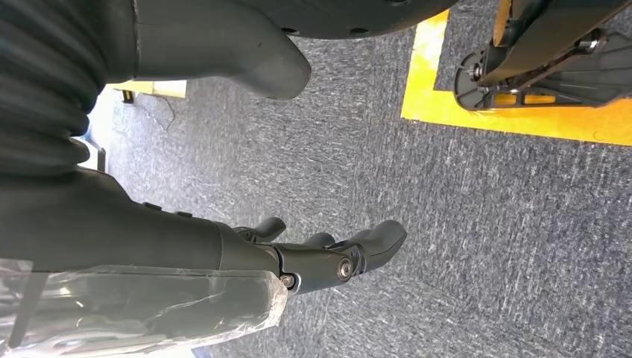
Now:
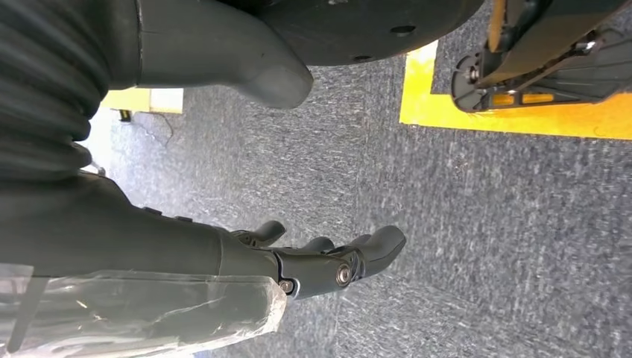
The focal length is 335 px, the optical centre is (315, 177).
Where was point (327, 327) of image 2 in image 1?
[316, 317]
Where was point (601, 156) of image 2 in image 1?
[599, 161]
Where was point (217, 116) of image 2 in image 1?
[220, 102]
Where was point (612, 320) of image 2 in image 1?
[597, 323]
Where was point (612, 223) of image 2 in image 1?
[604, 228]
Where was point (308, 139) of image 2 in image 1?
[309, 130]
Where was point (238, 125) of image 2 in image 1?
[240, 112]
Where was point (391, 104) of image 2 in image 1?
[394, 99]
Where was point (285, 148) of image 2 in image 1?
[285, 137]
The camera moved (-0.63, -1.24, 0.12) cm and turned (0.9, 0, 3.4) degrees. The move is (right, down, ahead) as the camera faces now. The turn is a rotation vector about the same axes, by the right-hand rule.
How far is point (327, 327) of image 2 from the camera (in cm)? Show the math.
Same point in image 1: (316, 317)
Lens distortion: small
With the camera's turn undone = (316, 317) rotated by (-0.9, 0, -3.4) degrees = (325, 323)
Parallax in y = 323 - 327 = -4 px, too small to triangulate
Depth by eye: about 105.7 cm
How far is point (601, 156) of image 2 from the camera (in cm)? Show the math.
Same point in image 1: (599, 161)
Lens distortion: small
With the camera's turn undone = (599, 161) rotated by (-0.9, 0, -3.4) degrees = (597, 149)
Parallax in y = 149 - 156 = -7 px, too small to triangulate
Depth by eye: about 56.2 cm
